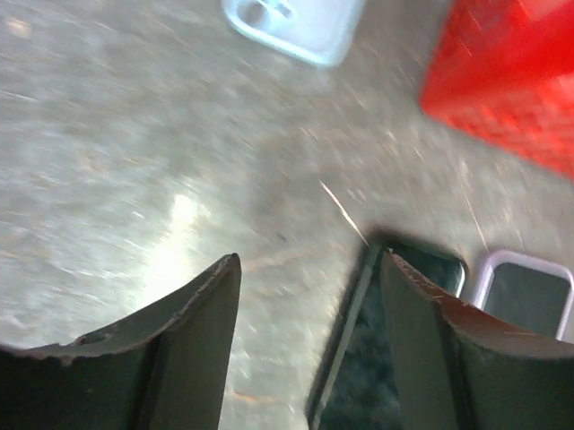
Q1. How far away from the viewer does pixel column 514, row 347 sit?
A1. 62 mm.

Q2. Checking: how far is pixel column 18, row 138 from my camera right now?
A2. 240 mm.

Q3. How long would a straight line from pixel column 348, row 104 to pixel column 419, row 20 be?
A3. 77 mm.

Q4. camera to pixel column 482, row 84 distance pls
A4. 173 mm.

